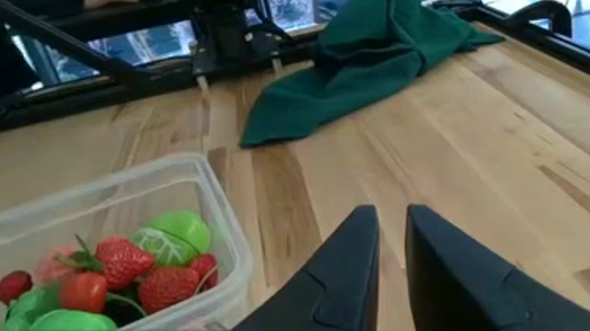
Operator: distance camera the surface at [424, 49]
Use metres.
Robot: 0.615 metres
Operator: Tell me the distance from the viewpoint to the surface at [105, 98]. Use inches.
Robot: 28.9 inches
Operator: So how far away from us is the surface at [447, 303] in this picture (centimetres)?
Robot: 7.3 centimetres
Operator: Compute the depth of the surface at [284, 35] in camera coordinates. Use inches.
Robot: 30.0 inches
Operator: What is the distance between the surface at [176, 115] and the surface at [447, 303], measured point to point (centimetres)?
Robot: 61.8 centimetres
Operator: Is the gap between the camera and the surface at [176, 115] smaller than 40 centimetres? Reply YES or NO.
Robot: NO
